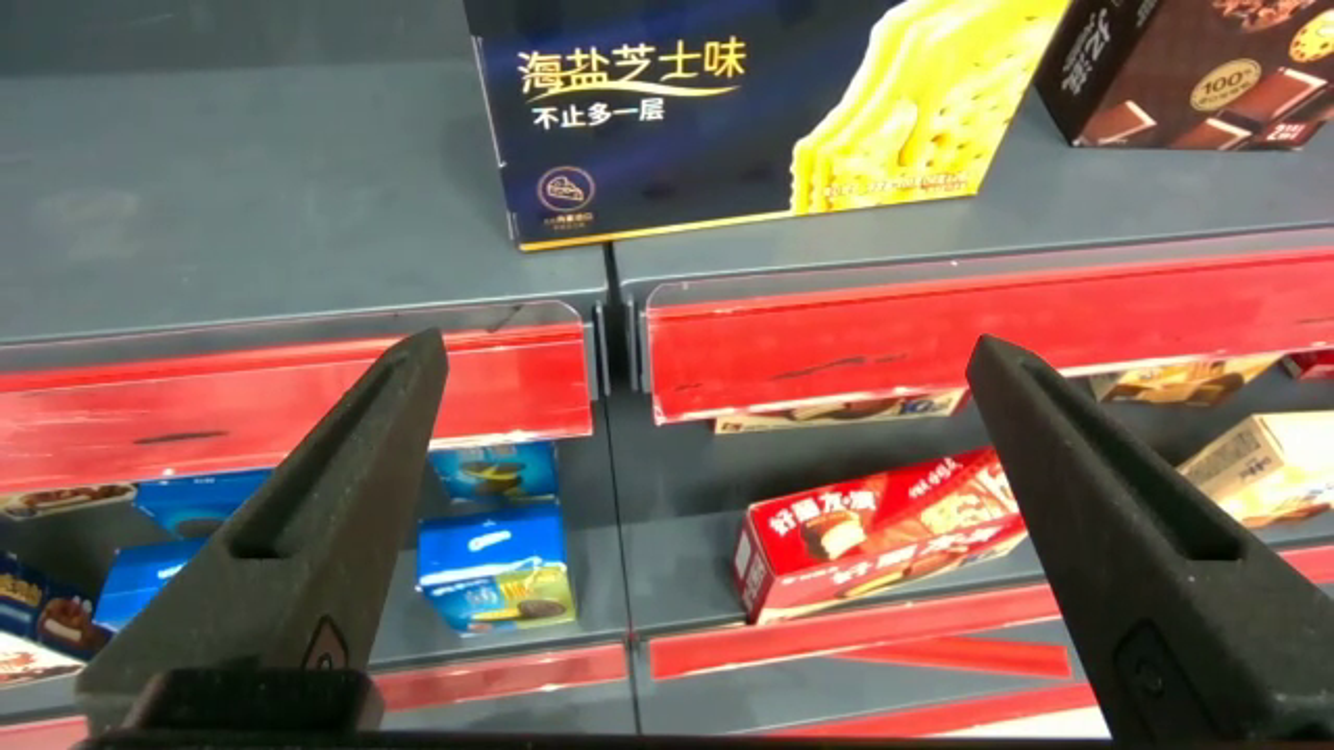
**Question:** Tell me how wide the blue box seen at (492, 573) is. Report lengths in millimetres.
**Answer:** 96

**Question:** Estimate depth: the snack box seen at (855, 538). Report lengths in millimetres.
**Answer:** 487

